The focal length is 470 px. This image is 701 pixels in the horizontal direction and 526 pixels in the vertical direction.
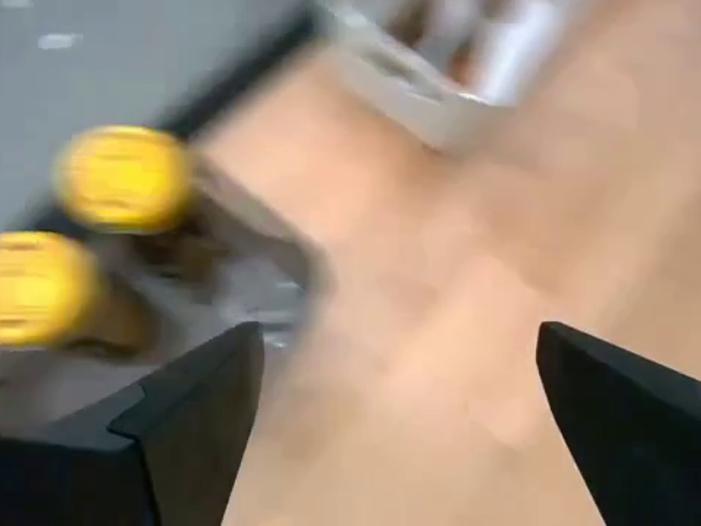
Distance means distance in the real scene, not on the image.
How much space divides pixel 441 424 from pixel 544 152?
0.727ft

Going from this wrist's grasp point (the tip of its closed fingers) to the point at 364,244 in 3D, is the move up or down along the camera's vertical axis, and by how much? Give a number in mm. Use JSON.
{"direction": "up", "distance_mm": 33}

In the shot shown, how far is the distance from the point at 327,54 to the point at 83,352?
273mm

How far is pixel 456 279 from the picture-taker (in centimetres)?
33.2

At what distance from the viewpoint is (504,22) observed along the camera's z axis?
396 mm

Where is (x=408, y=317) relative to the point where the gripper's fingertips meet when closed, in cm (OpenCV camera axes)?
(2.8, 1.7, 21.1)

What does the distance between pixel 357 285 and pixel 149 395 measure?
0.838 feet

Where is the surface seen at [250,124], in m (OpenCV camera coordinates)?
(-0.072, -0.100, 0.346)

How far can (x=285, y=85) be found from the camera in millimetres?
358

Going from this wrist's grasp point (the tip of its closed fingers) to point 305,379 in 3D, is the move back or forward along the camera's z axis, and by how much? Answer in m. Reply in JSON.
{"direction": "forward", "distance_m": 0.193}

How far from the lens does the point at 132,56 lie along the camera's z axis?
353 mm

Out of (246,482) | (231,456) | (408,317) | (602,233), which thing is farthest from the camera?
(602,233)

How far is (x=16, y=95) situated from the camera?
33.8cm

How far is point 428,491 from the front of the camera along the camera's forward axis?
11.50 inches

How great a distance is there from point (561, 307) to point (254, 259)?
0.713 ft

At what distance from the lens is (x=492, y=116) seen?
312 mm

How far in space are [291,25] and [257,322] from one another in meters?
0.23

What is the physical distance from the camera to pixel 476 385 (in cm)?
31.4

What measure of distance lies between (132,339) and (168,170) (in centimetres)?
12.0

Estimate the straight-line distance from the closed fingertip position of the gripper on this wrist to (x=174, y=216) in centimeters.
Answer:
15.0

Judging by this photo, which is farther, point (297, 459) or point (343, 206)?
point (343, 206)

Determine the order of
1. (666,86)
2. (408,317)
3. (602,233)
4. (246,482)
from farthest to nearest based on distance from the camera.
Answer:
1. (666,86)
2. (602,233)
3. (408,317)
4. (246,482)

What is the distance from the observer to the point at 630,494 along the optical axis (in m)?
0.07

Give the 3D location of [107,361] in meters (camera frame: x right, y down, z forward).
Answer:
(-0.150, 0.061, 0.292)

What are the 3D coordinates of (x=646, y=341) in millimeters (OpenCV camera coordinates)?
(213, 56, 335)

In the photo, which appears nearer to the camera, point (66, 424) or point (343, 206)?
point (66, 424)
